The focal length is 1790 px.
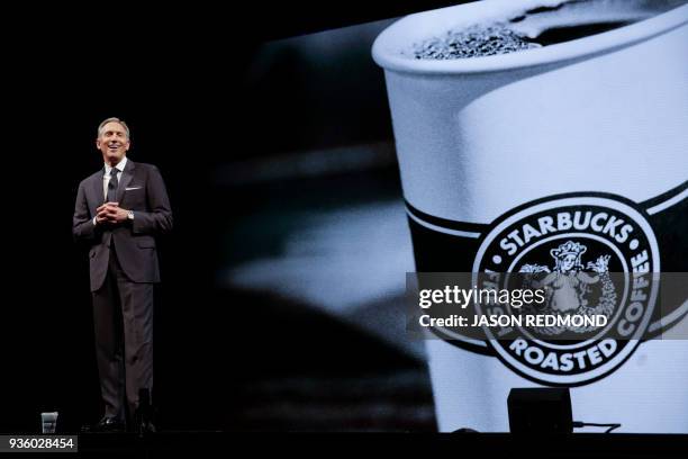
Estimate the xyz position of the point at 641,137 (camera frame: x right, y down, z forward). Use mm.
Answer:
(915, -282, 5516)

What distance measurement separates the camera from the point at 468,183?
222 inches

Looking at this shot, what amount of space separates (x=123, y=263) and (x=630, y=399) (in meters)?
1.82

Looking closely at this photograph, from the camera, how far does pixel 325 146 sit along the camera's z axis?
6754mm

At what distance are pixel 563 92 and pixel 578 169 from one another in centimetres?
27

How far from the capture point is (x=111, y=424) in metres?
6.06

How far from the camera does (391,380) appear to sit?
6461 millimetres

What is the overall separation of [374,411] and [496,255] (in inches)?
33.0

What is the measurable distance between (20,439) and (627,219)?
2.00 metres

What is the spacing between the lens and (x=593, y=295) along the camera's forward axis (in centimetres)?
584

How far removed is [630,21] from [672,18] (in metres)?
0.72

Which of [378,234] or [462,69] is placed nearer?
[462,69]

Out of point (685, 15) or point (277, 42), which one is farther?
point (277, 42)

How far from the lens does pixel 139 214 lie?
247 inches

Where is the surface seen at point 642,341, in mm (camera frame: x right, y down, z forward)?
(944, 354, 5672)

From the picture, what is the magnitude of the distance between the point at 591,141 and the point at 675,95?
0.98 feet

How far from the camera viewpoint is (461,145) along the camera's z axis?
5602mm

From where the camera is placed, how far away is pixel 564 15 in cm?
602

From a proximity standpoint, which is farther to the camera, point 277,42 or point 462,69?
point 277,42

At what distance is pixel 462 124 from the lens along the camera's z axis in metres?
5.55

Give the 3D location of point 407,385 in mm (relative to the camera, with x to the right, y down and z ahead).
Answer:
(227, 557, 6414)
